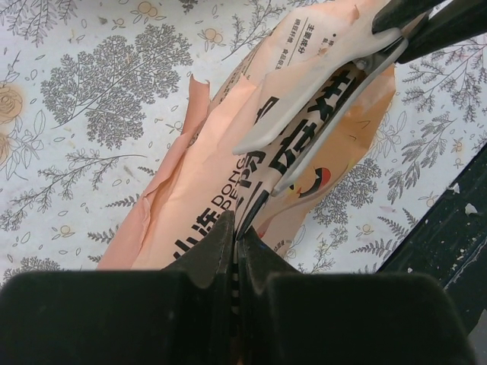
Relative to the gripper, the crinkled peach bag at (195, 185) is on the left.
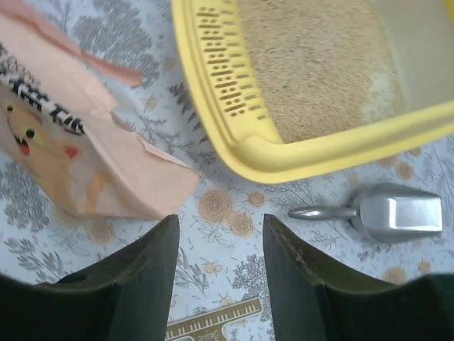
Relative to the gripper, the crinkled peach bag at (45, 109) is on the left.
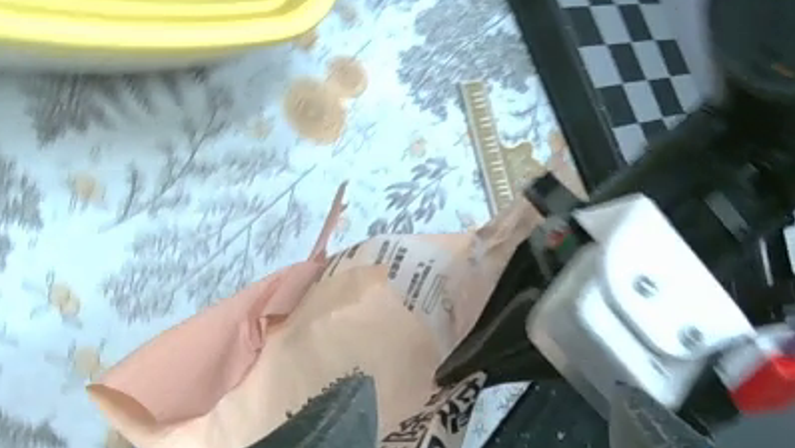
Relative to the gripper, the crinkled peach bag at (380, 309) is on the left.
